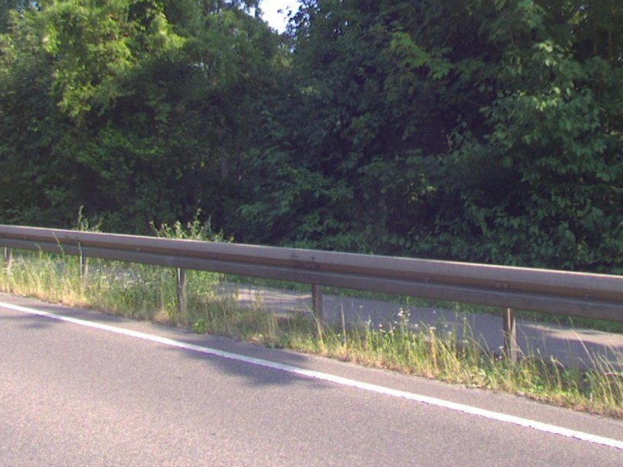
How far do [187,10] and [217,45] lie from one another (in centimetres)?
153

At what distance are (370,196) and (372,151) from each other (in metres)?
0.74

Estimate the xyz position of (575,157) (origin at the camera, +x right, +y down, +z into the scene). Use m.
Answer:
(3.31, -0.94, 9.44)

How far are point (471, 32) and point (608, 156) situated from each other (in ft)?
9.87

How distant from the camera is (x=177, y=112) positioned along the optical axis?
550 inches

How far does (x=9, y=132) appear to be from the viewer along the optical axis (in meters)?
17.5

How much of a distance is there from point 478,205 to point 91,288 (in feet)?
16.7

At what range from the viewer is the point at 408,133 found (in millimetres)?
12095

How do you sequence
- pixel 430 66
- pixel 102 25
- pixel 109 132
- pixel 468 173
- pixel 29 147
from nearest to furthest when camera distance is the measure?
pixel 468 173
pixel 430 66
pixel 102 25
pixel 109 132
pixel 29 147

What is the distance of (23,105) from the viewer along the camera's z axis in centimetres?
1694

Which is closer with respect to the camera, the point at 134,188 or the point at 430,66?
the point at 430,66

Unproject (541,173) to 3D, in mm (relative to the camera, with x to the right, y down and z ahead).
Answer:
(2863, -730, 9346)

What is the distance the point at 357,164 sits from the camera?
13.0 meters

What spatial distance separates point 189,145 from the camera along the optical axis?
1542 centimetres

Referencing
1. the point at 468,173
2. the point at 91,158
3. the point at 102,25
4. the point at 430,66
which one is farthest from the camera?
the point at 91,158

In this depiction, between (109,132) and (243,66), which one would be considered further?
(109,132)

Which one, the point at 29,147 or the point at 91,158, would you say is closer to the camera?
the point at 91,158

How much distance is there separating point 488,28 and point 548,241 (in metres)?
3.10

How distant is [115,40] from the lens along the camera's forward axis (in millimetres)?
14696

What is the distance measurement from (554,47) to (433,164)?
2.14m

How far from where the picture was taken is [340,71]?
13.1 meters

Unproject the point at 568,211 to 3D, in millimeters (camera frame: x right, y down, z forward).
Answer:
(2996, -253, 8817)

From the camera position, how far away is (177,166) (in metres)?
16.0
